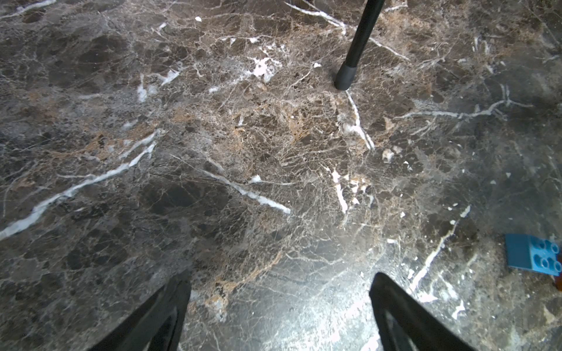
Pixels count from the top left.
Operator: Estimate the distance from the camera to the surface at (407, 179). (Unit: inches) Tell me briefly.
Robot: The depth is 8.3 in.
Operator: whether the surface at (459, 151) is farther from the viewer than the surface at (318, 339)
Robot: yes
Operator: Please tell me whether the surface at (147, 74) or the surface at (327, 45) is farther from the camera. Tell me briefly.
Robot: The surface at (327, 45) is farther.
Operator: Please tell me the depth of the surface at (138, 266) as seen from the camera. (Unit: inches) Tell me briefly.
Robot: Looks like 5.9 in.
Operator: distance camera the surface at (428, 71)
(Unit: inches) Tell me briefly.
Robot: It's roughly 10.0 in from the lens.
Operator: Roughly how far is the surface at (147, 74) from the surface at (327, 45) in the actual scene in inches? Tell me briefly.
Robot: They're about 7.8 in apart.
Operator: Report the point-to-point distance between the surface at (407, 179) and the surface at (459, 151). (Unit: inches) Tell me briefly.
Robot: approx 3.4 in
